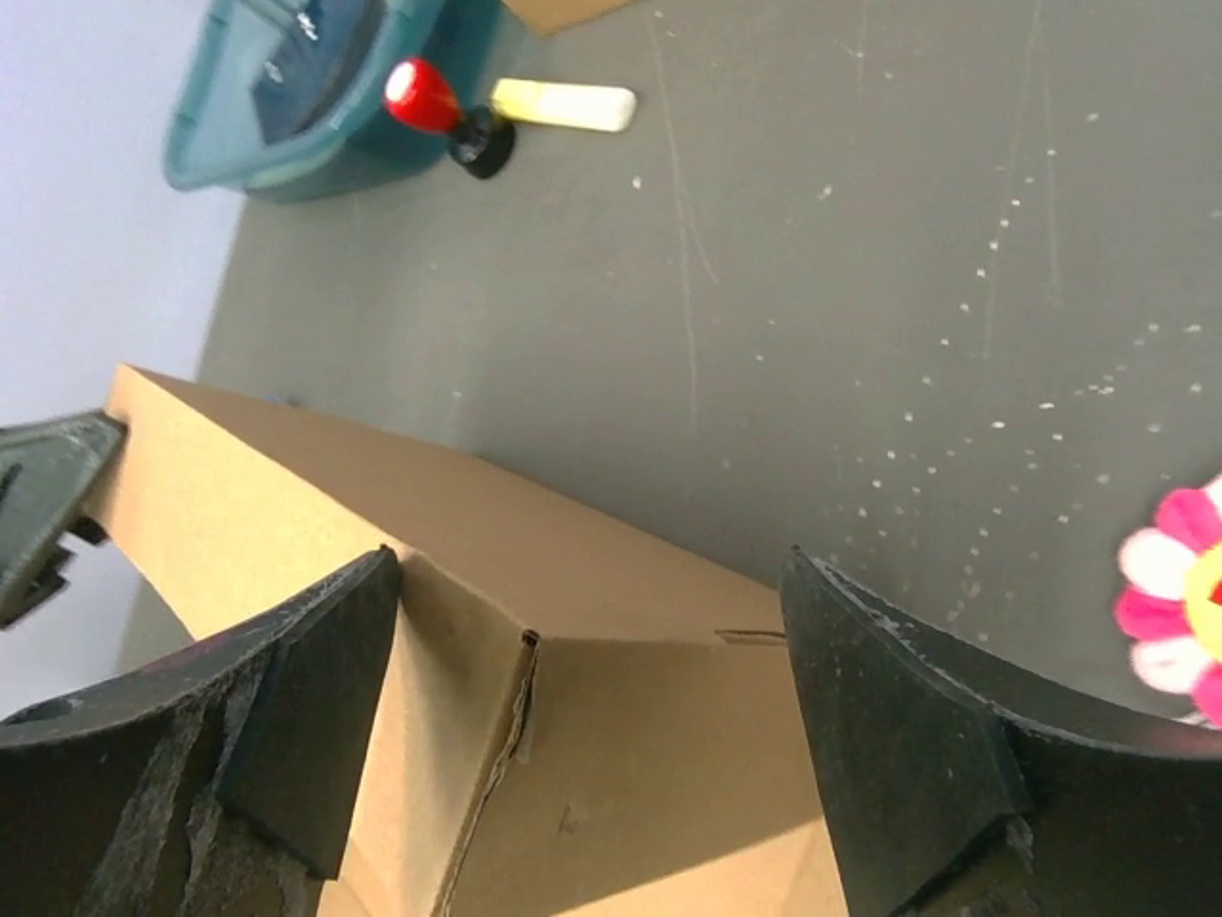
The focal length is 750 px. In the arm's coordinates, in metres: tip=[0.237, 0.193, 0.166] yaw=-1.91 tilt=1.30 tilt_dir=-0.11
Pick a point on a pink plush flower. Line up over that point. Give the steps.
Pink plush flower: at (1169, 610)
Going straight down, the gripper lands at: (756, 610)
Error right in the picture ≈ 0.088 m
Error up in the picture ≈ 0.001 m
Picture right, in the arm's axes = (cos(yaw), sin(yaw)) = (cos(-1.91), sin(-1.91)) = (-0.333, -0.943)
Picture up, in the arm's axes = (-sin(yaw), cos(yaw)) = (0.943, -0.333)
Move = error right × picture right + error up × picture up = 0.088 × (-0.333, -0.943) + 0.001 × (0.943, -0.333) = (-0.028, -0.083) m
Target = tip + move = (0.237, 0.193) + (-0.028, -0.083) = (0.209, 0.110) m
Length of the move = √((-0.028)² + (-0.083)²) = 0.088 m
Lined up already (within 0.02 m)? 0.088 ≥ 0.02, so no
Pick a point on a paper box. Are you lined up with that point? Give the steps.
Paper box: at (587, 749)
Going straight down, the gripper lands at: (756, 610)
Error right in the picture ≈ -0.005 m
Error up in the picture ≈ -0.035 m
Picture right, in the arm's axes = (cos(yaw), sin(yaw)) = (cos(-1.91), sin(-1.91)) = (-0.333, -0.943)
Picture up, in the arm's axes = (-sin(yaw), cos(yaw)) = (0.943, -0.333)
Move = error right × picture right + error up × picture up = -0.005 × (-0.333, -0.943) + (-0.035) × (0.943, -0.333) = (-0.031, 0.016) m
Target = tip + move = (0.237, 0.193) + (-0.031, 0.016) = (0.206, 0.209) m
Length of the move = √((-0.031)² + 0.016²) = 0.035 m
Lined up (within 0.02 m)? 0.035 ≥ 0.02, so no
